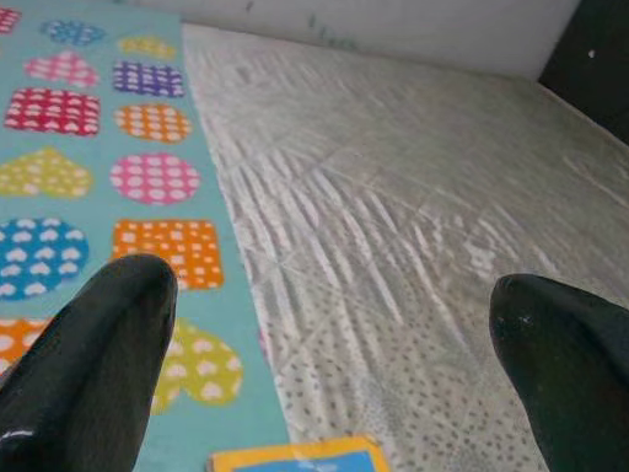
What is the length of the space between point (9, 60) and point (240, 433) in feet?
2.55

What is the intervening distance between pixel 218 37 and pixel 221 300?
2.928ft

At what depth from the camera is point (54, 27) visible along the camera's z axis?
39.22 inches

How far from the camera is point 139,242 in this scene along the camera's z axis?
60.7cm

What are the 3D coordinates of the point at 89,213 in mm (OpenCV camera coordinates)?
(-285, -28, 625)

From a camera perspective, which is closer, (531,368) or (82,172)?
(531,368)

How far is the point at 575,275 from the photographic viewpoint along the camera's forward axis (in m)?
0.81

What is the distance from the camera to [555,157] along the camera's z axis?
1.23m

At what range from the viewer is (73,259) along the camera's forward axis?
55.8cm

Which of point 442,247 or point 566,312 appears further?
point 442,247

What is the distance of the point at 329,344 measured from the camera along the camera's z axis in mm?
556

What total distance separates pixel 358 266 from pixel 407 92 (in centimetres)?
76.2

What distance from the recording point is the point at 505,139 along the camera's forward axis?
1.23 m

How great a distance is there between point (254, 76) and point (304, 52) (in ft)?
0.93

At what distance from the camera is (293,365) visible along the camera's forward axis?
519 mm

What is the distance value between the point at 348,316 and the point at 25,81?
0.66 m

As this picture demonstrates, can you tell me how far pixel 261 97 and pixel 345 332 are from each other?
2.030 ft

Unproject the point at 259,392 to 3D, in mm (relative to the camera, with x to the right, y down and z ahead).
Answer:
(-53, 153, 480)

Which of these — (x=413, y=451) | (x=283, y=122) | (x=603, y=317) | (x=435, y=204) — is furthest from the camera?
(x=283, y=122)

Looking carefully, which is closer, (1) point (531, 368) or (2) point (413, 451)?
(1) point (531, 368)

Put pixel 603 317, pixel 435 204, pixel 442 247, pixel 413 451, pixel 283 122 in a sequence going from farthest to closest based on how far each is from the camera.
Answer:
pixel 283 122
pixel 435 204
pixel 442 247
pixel 413 451
pixel 603 317

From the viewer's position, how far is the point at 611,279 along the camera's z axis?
82.9cm

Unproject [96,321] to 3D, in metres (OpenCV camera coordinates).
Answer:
(-0.032, 0.012, 0.071)
